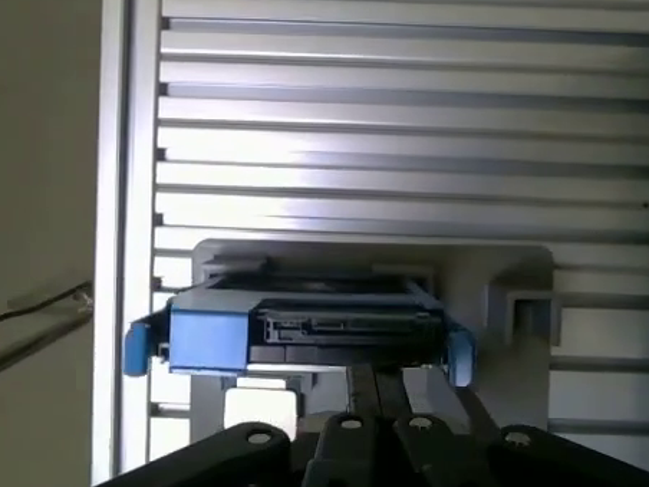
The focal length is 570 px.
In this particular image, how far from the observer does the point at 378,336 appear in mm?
195

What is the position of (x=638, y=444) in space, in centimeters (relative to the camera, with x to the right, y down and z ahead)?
(19.4, 12.4, 35.3)

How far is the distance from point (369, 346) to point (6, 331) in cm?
121.0

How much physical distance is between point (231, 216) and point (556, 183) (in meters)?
0.198

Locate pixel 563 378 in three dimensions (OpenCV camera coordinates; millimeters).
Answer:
(147, 83, 352)

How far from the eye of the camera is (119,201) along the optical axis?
350 mm

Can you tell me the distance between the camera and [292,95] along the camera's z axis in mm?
342

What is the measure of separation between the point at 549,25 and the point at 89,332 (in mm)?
1116

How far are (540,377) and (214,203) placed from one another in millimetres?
225

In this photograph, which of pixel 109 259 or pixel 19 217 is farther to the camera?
pixel 19 217

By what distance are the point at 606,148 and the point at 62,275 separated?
3.637ft

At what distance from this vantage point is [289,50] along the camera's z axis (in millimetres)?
340

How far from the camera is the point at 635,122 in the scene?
13.26 inches

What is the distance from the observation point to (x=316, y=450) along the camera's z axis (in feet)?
0.397

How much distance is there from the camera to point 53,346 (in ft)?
3.949

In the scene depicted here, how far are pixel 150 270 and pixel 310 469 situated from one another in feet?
0.903

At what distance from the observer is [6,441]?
1225 mm

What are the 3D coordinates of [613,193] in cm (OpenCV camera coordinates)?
(17.5, -3.1, 34.1)

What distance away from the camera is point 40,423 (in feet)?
4.001

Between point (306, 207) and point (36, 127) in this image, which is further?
point (36, 127)

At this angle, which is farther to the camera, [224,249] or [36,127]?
[36,127]
